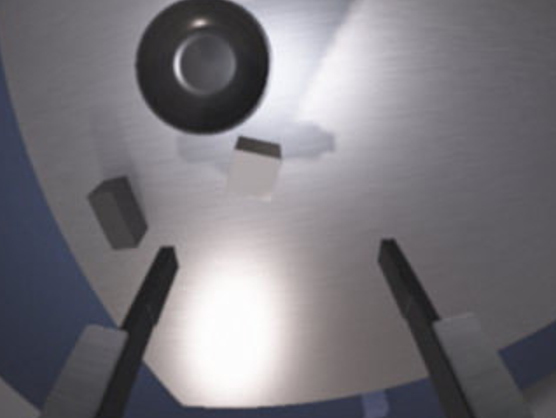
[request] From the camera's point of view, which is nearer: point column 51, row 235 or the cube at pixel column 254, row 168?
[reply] cube at pixel column 254, row 168
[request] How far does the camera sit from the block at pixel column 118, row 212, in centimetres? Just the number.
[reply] 25.7
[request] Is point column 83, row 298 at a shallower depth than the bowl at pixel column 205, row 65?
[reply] no
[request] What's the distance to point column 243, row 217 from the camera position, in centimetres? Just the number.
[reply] 30.2
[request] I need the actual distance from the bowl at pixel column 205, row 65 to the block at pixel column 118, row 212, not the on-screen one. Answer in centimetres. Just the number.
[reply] 15.4
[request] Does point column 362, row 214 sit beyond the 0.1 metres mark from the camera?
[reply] yes
